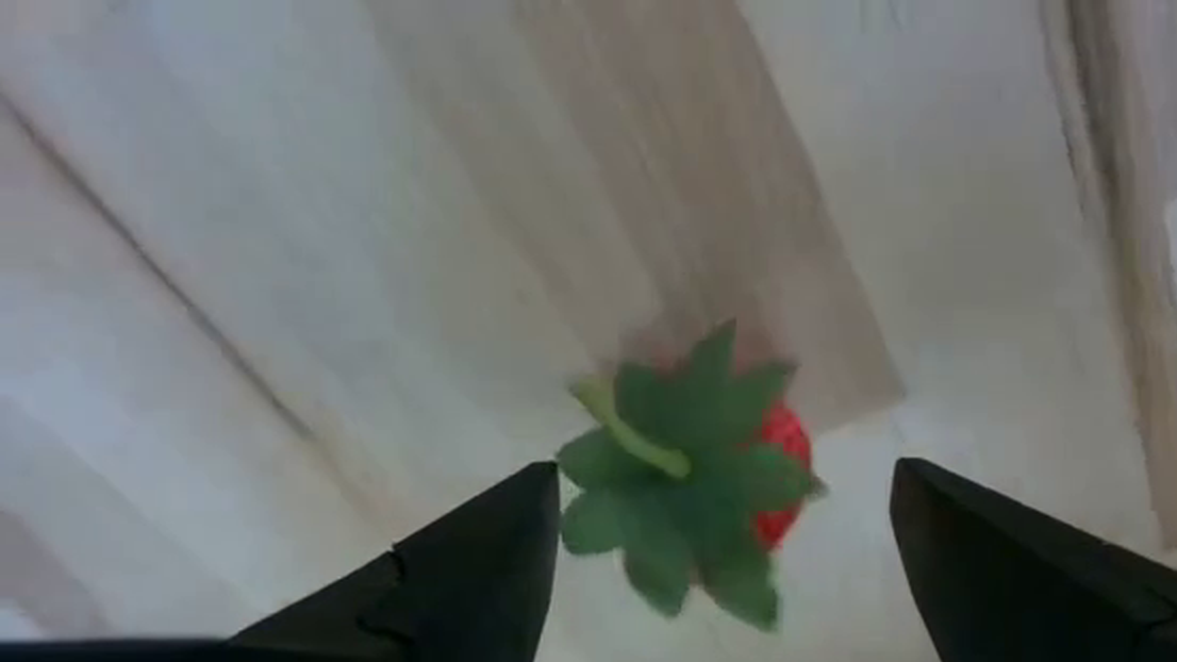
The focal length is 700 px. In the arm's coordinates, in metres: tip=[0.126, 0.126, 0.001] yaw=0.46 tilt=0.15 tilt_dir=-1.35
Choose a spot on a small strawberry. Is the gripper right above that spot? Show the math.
Small strawberry: pixel (688, 469)
Where the gripper would land: (739, 457)
Offset right in the picture ≈ -0.009 m
Offset up in the picture ≈ -0.002 m
Picture right, in the arm's axes = (cos(yaw), sin(yaw)) = (cos(0.46), sin(0.46)) = (0.896, 0.444)
Picture up, in the arm's axes = (-sin(yaw), cos(yaw)) = (-0.444, 0.896)
Move = offset right * picture right + offset up * picture up = -0.009 * (0.896, 0.444) + (-0.002) * (-0.444, 0.896) = (-0.007, -0.006) m
Target = tip + move = (0.126, 0.126) + (-0.007, -0.006) = (0.119, 0.120) m
Distance to move = sqrt((-0.007)^2 + (-0.006)^2) = 0.009 m
Lined up (within 0.02 m)? 0.009 < 0.02, so yes
